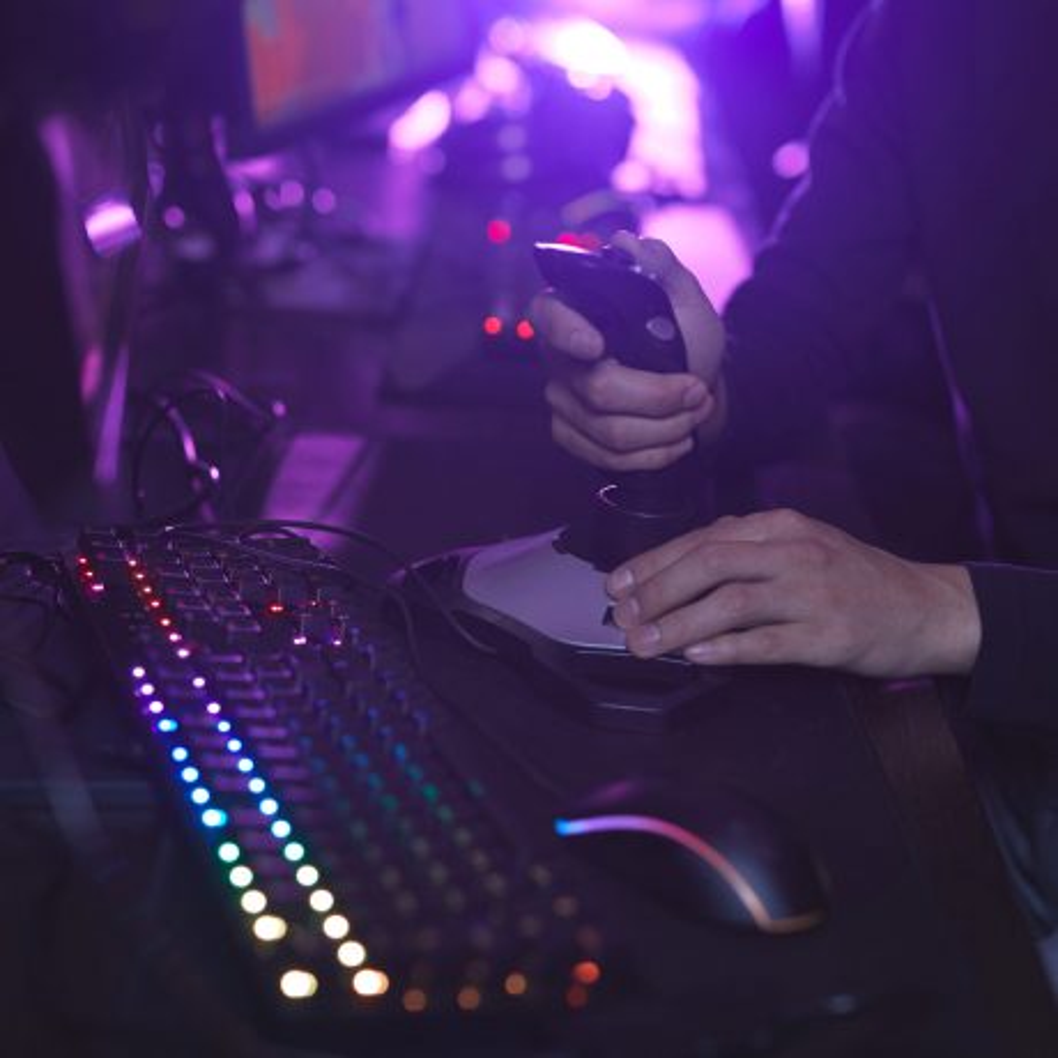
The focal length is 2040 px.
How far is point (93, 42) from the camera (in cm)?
113.8
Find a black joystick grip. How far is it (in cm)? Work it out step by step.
Position in the image: (640, 350)
Opposite edges: (606, 249), (654, 546)
Size in the image = sqrt((654 - 606)**2 + (546 - 249)**2) = 301 px
Physical size ~ 16.9 cm
Depth = focal length * physical size / size in the image = 2040 * 16.9 / 301 = 114.5 cm
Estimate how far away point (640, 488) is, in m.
1.156
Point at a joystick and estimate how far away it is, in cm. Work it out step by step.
Position in the image: (580, 553)
Opposite edges: (571, 700), (617, 249)
Size in the image = sqrt((617 - 571)**2 + (700 - 249)**2) = 453 px
Physical size ~ 25.2 cm
Depth = focal length * physical size / size in the image = 2040 * 25.2 / 453 = 113.5 cm
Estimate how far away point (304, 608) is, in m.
1.108
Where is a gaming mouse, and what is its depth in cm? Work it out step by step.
Position in the image: (702, 854)
Opposite edges: (573, 808), (824, 898)
Size in the image = sqrt((824 - 573)**2 + (898 - 808)**2) = 267 px
Physical size ~ 12.1 cm
Depth = focal length * physical size / size in the image = 2040 * 12.1 / 267 = 92.4 cm
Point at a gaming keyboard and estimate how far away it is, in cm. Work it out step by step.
Position in the image: (327, 785)
Opposite edges: (125, 532), (507, 1010)
Size in the image = sqrt((507 - 125)**2 + (1010 - 532)**2) = 612 px
Physical size ~ 28.4 cm
Depth = focal length * physical size / size in the image = 2040 * 28.4 / 612 = 94.7 cm
